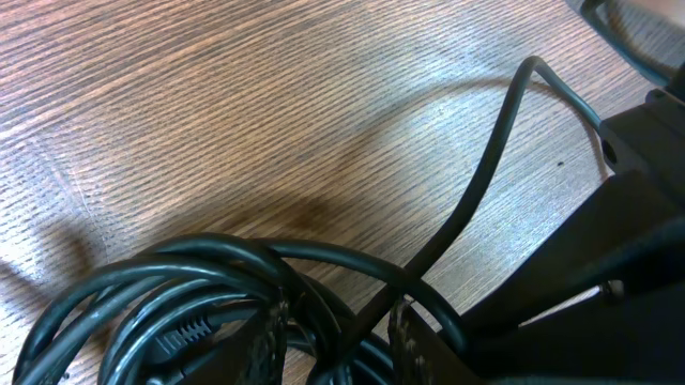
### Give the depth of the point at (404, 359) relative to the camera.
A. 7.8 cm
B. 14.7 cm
A

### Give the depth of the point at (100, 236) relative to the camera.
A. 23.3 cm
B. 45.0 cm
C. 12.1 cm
C

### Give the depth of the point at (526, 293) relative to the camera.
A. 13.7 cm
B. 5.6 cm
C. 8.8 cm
C

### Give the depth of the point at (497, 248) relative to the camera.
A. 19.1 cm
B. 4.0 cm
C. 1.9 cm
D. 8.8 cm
A

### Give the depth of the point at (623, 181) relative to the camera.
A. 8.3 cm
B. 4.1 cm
A

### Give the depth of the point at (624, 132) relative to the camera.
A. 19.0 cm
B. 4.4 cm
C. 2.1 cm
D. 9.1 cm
D

